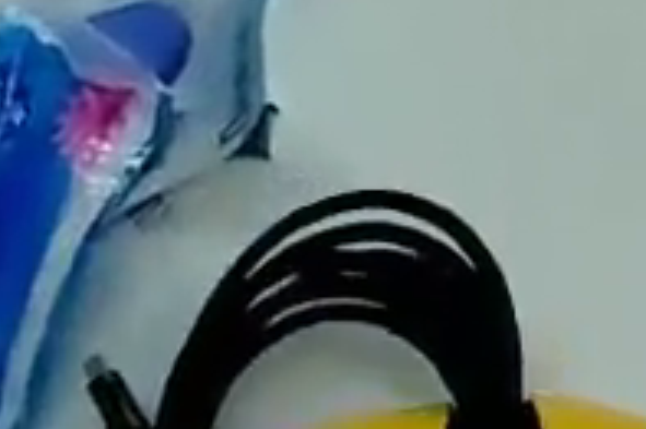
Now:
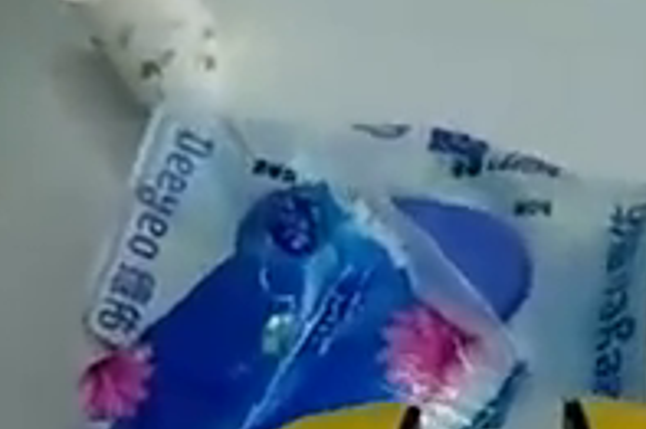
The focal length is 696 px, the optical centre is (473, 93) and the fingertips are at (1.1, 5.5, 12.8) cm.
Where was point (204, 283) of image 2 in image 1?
out of view
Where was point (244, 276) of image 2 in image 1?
out of view
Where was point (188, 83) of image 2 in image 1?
out of view
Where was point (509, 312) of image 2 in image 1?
[175, 72]
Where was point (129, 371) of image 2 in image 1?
out of view
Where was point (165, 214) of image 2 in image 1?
out of view
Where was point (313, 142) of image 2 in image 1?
[9, 5]
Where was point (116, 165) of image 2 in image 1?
out of view
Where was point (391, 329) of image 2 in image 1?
[65, 114]
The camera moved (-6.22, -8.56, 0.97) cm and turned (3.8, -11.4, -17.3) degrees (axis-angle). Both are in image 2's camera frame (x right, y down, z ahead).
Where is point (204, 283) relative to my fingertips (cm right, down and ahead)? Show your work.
In image 1: out of view, so can't triangulate
Depth ≈ 23.0 cm
Right of the camera ≈ -9.6 cm
Down from the camera ≈ 6.8 cm
From the fingertips = (right, down, depth) - fingertips = (-9.6, 6.8, 23.0) - (1.1, 5.5, 12.8) = (-10.7, 1.3, 10.2) cm
If I closed now, would that point be between the fingertips? no
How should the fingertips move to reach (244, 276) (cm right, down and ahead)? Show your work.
In image 1: out of view, so can't triangulate
Depth ≈ 22.4 cm
Right of the camera ≈ -7.9 cm
Down from the camera ≈ 6.3 cm
From the fingertips = (right, down, depth) - fingertips = (-7.9, 6.3, 22.4) - (1.1, 5.5, 12.8) = (-9.0, 0.8, 9.6) cm
If I closed now, would that point be between the fingertips? no
